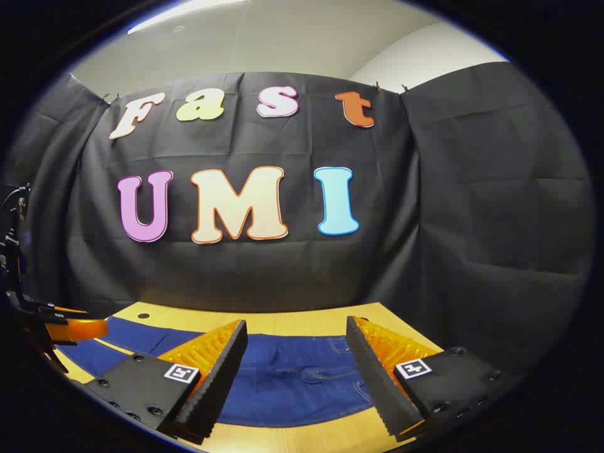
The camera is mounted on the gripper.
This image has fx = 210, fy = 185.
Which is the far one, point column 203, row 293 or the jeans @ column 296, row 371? Point column 203, row 293 is the more distant one.
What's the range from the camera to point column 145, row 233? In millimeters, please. Roughly 679 mm from the viewpoint.
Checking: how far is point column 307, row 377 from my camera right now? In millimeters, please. Approximately 353 mm.
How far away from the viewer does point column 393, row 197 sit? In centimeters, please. Around 96.1 cm.
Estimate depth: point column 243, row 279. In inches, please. Its depth is about 31.0 in.
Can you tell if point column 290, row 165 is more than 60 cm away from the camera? Yes
